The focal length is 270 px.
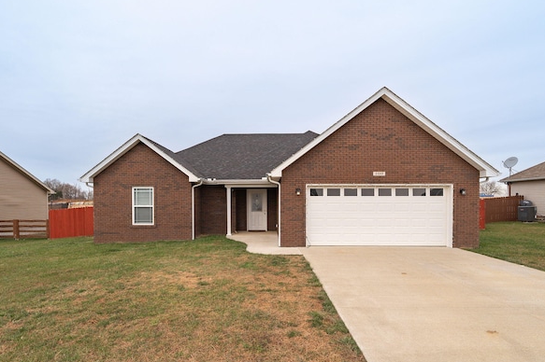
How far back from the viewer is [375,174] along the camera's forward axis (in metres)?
10.1

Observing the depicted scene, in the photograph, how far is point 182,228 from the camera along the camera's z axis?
12101 millimetres

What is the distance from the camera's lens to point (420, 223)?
10090 mm

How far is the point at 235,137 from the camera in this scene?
1845 centimetres

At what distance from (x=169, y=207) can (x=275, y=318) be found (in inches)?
360

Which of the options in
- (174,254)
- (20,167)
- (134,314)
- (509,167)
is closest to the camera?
(134,314)

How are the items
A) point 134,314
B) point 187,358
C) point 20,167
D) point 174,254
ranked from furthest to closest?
point 20,167, point 174,254, point 134,314, point 187,358

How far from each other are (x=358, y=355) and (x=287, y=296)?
2.16 metres

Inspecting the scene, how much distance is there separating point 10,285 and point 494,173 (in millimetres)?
14498

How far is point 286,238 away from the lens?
33.3 feet

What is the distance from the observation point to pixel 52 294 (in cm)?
563

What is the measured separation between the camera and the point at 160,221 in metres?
12.1

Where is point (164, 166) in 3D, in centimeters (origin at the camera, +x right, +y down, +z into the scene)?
(-470, -63, 1217)

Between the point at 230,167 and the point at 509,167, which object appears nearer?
the point at 230,167

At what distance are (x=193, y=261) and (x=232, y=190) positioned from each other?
591 centimetres

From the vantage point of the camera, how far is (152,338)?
3.73 metres

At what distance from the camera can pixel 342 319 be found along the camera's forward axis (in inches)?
164

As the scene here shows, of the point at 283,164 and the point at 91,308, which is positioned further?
the point at 283,164

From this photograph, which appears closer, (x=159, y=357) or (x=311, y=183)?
(x=159, y=357)

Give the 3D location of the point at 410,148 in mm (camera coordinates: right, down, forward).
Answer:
(5192, -1203, 10025)

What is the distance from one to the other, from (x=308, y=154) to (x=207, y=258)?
5.09 meters

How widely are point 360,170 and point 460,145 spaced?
3630mm

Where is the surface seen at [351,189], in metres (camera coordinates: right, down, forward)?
(3.02, 0.34, 10.31)
